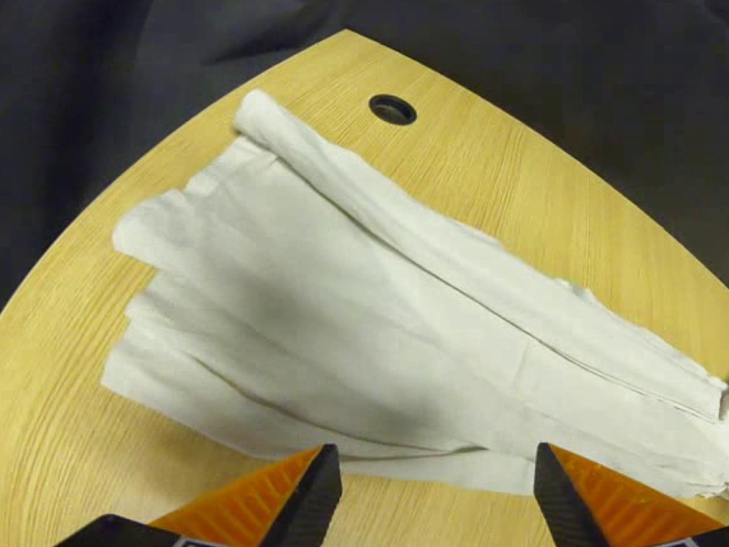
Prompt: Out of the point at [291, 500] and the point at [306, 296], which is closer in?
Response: the point at [291, 500]

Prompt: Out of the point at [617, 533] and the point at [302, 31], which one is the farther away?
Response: the point at [302, 31]

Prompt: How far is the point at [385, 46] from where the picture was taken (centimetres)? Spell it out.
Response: forty-nine centimetres

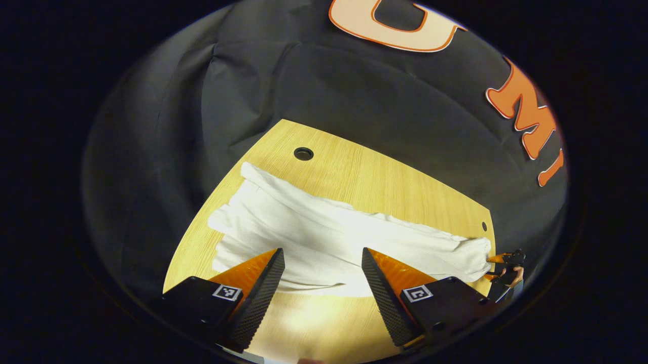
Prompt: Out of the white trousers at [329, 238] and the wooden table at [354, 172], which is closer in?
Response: the white trousers

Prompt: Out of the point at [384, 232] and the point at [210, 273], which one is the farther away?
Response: the point at [384, 232]

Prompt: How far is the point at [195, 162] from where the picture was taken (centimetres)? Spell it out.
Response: forty-one centimetres

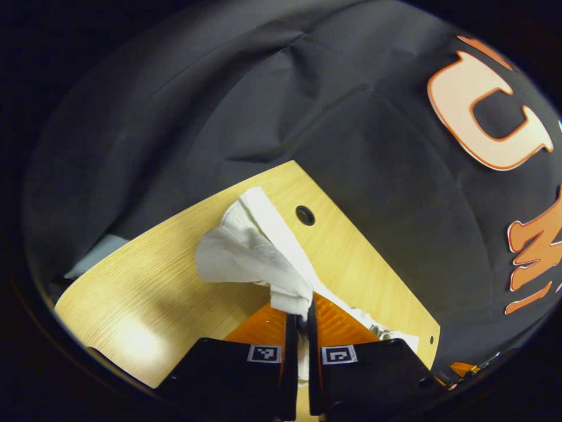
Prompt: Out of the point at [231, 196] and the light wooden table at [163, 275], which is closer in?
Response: the light wooden table at [163, 275]

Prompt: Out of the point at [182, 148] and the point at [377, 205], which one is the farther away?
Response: the point at [377, 205]

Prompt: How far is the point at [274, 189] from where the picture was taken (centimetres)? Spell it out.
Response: forty-three centimetres

